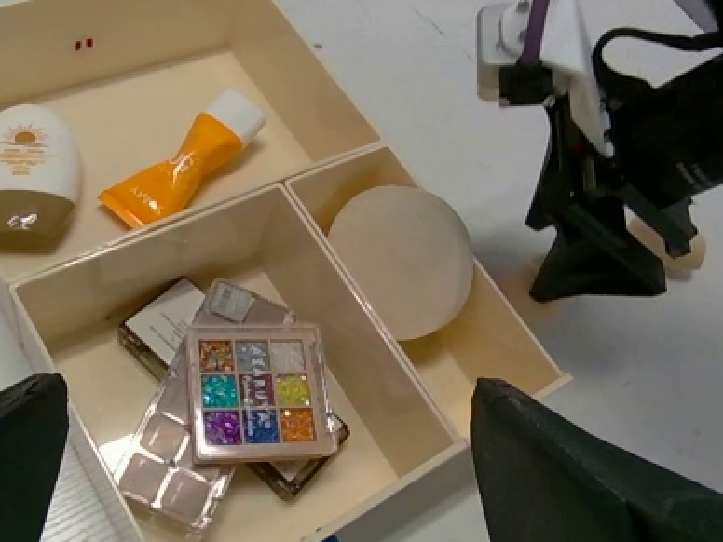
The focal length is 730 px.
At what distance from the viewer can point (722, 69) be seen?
13.35 inches

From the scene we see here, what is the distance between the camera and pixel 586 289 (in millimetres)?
432

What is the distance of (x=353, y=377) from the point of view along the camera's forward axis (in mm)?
400

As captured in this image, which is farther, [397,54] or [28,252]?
[397,54]

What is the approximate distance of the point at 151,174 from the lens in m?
0.425

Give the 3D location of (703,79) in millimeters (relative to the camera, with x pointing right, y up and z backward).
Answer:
(152, 85, -345)

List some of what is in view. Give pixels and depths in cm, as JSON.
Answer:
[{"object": "cream bottle", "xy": [23, 172], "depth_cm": 39.3}, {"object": "multicolour palette", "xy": [252, 392], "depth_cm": 36.4}, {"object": "speckled brown palette", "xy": [172, 472], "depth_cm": 33.6}, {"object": "dark flat case", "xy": [163, 323], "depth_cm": 38.6}, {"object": "orange tube", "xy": [185, 162], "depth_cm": 42.9}]

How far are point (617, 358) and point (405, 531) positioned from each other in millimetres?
197

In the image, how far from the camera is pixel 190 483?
0.336 metres

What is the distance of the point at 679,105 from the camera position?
35.1cm

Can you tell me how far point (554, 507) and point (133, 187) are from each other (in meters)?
0.366

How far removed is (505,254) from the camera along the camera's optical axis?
1.677 ft

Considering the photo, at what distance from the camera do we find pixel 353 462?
39.4 cm

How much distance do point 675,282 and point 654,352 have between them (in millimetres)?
69

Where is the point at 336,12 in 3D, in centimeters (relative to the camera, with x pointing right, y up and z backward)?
(-2.1, 20.4, -58.9)

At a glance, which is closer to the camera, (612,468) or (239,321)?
(612,468)

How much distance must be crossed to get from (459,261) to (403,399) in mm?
82
